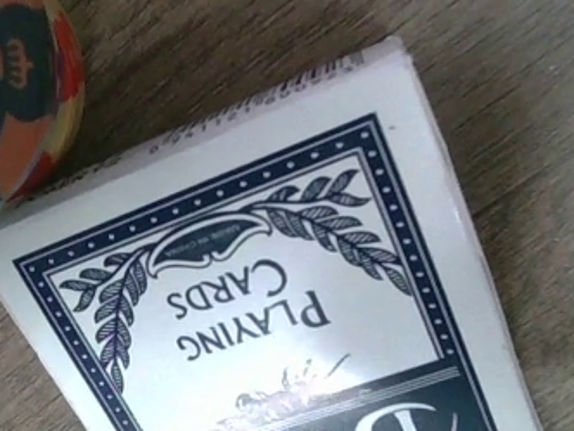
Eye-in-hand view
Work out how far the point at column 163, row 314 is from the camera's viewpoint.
94 millimeters

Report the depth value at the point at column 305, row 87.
85 millimeters

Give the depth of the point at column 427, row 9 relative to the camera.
96 millimeters

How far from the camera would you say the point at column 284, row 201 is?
88 millimeters

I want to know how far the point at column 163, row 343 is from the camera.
96 millimeters

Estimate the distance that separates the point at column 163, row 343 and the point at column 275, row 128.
35 millimeters

